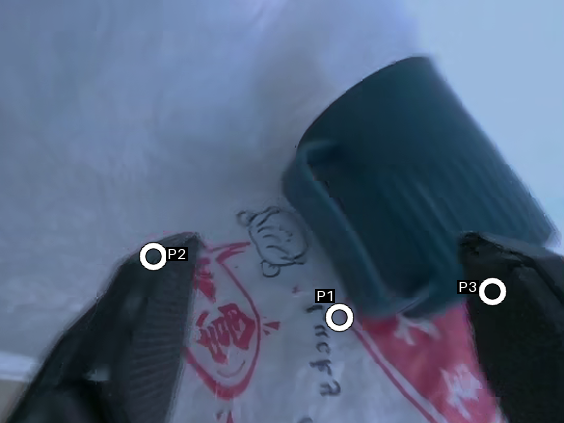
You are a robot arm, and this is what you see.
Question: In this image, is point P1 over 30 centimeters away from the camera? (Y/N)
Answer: N

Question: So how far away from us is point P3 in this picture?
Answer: 8.2 centimeters

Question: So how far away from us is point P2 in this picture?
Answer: 8.0 centimeters

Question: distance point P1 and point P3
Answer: 8.8 centimeters

